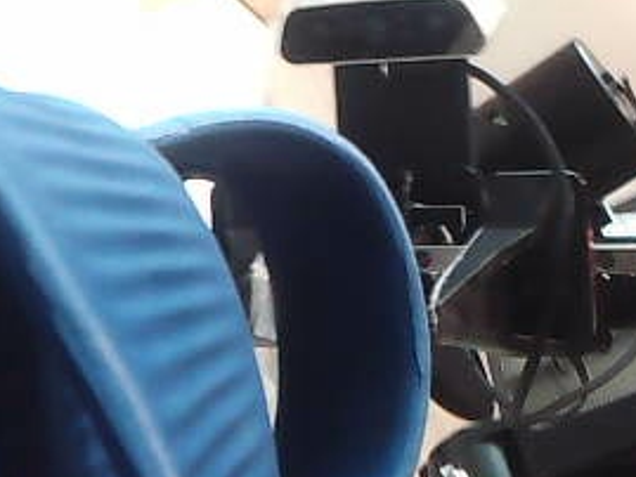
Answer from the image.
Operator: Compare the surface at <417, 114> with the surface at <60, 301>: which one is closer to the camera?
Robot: surface at <60, 301>
